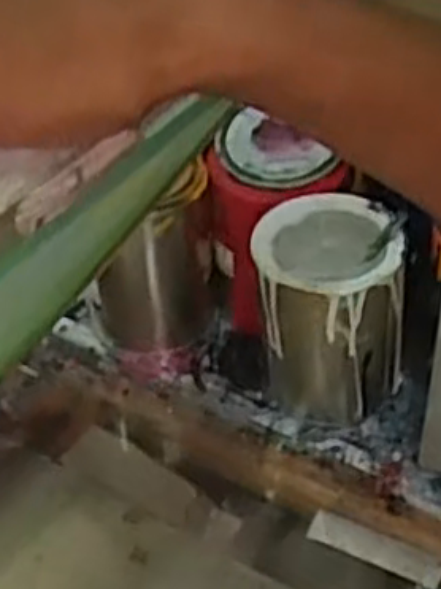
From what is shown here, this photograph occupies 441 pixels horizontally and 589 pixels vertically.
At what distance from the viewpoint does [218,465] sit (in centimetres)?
79.1

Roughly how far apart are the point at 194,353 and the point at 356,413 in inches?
5.74

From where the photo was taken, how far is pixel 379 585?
726 millimetres

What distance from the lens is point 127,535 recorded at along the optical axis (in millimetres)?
706

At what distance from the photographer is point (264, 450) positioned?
772mm

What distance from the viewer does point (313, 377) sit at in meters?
0.748

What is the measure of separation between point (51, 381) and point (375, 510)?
0.952 feet

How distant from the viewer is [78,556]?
686mm

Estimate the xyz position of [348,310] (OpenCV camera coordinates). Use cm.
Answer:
(8.8, 1.1, 70.6)

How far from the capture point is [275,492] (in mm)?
766

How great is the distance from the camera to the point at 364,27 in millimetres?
306

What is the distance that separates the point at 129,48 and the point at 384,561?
495 mm

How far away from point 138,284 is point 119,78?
58.4 centimetres

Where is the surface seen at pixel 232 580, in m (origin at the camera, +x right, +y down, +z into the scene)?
(0.008, 0.194, 0.678)

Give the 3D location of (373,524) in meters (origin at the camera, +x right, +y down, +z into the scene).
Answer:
(0.109, 0.163, 0.709)

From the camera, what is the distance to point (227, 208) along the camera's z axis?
785mm

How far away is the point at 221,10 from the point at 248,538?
0.465 metres
